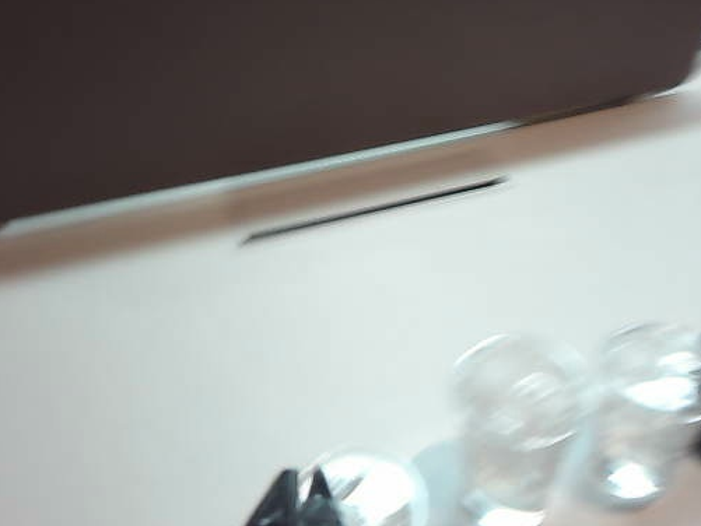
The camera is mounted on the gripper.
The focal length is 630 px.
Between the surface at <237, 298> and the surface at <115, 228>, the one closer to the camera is the surface at <237, 298>.
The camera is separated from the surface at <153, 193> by 95.7 centimeters.
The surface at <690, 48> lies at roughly 103.0 centimeters from the camera.
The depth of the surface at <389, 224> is 86.2 centimeters.
